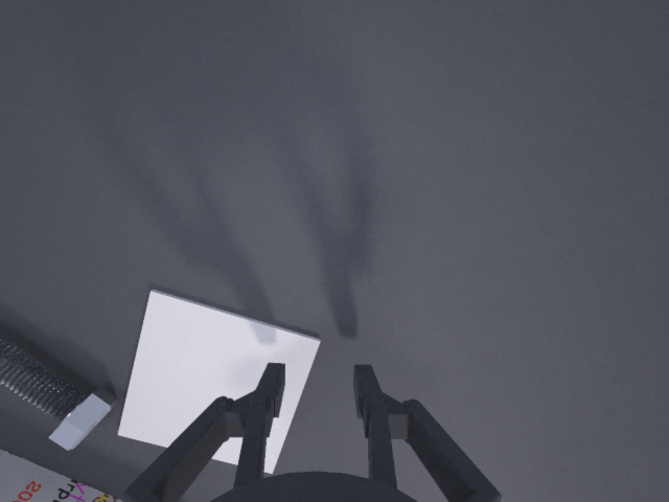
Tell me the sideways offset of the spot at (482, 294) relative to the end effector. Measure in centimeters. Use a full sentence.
Seen from the wrist camera, the spot at (482, 294) is offset from the fingertips by 9 centimeters right.

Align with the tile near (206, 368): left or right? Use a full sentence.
Horizontally, the tile near (206, 368) is offset from the gripper to the left.

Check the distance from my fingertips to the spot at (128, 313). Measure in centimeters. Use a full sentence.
The separation between the fingertips and the spot at (128, 313) measures 11 centimeters.

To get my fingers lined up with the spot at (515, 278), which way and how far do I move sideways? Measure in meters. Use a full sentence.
Laterally, the spot at (515, 278) lies away from the gripper tips by 0.11 meters right.

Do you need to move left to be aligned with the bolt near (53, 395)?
Yes

